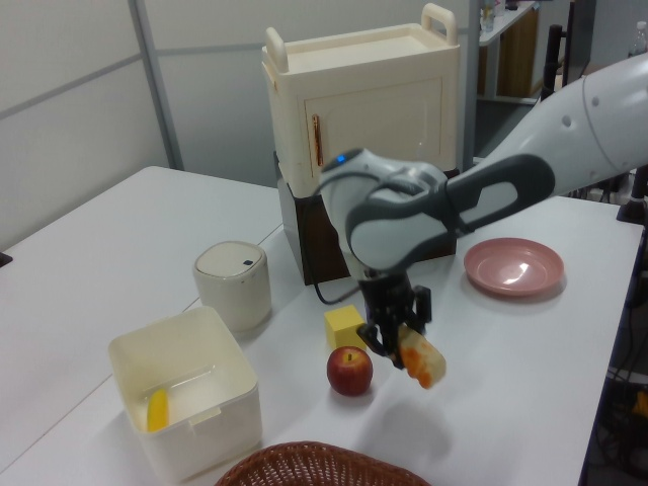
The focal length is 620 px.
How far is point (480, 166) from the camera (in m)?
0.66
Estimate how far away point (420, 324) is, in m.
0.97
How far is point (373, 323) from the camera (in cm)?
92.7
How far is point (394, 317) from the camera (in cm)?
92.8
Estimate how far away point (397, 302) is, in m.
0.90
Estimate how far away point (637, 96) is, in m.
0.59
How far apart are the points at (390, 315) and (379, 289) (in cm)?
6.0
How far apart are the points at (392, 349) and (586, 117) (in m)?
0.47
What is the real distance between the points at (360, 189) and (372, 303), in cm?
18.5
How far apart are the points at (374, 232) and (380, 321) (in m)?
0.24
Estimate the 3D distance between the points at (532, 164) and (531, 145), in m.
0.02
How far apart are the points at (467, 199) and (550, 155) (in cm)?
9.5
